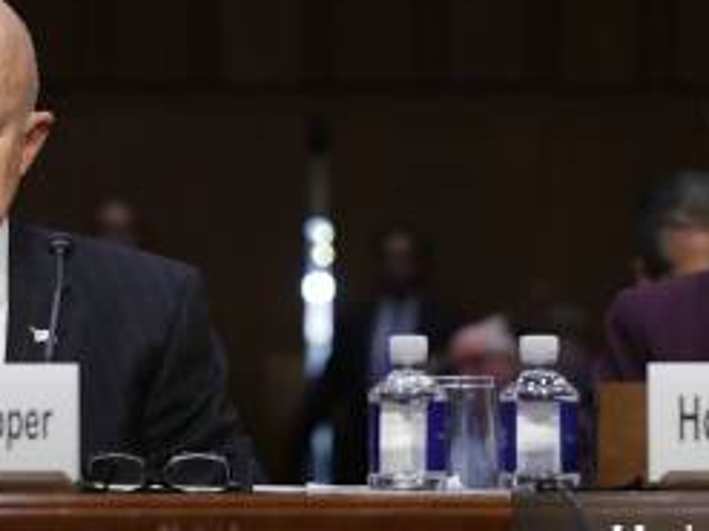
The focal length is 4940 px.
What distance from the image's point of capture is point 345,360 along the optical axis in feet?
52.2

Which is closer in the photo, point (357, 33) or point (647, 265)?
point (647, 265)

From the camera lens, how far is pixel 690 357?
5.56 m

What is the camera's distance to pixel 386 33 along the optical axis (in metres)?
18.2

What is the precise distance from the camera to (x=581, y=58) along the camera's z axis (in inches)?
715

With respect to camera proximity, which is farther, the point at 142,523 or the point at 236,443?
the point at 236,443

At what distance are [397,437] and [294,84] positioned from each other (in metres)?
13.1

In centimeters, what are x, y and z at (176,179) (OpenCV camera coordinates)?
(-66, -32, 1826)

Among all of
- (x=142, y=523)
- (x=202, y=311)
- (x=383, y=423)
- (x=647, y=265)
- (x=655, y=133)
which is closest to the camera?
(x=142, y=523)

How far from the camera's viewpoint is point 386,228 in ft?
59.6

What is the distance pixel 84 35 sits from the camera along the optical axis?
18.1m

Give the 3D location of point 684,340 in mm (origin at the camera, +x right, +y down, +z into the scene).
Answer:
(374, 85, 5593)

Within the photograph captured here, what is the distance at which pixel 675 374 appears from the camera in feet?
14.0

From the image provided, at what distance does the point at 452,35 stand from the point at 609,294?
112cm

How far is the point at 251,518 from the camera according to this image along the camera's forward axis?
4.04 m

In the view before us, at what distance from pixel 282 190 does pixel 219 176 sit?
0.24m

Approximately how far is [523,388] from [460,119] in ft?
43.9

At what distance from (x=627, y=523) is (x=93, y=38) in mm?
14167

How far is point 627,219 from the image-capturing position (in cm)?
1815

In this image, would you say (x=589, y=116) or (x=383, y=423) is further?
(x=589, y=116)

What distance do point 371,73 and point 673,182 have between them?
8.28 metres

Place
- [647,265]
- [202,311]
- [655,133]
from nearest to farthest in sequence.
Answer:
[202,311] < [647,265] < [655,133]

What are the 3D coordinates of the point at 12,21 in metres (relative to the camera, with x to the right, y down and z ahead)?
(-0.38, -0.27, 5.57)
